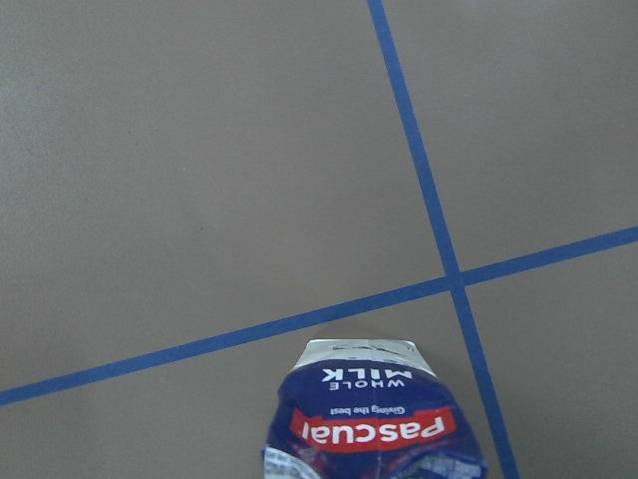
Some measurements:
more distant of the point at (286, 458) / the point at (20, 168) ... the point at (20, 168)
range to the point at (581, 222) ... 32.0 centimetres
the point at (570, 269) distance from viewpoint ... 31.8 centimetres
the point at (353, 184) depth from viewpoint ... 33.2 centimetres
estimated depth of the point at (284, 180) ... 33.6 centimetres
the point at (14, 235) depth value ... 34.7 centimetres
